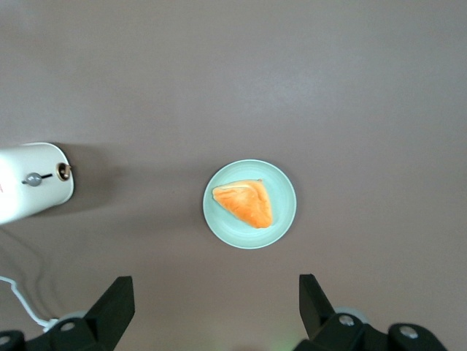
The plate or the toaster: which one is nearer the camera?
The toaster.
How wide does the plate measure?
Approximately 7.9 inches.
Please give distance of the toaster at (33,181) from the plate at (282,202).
Approximately 18.5 inches.
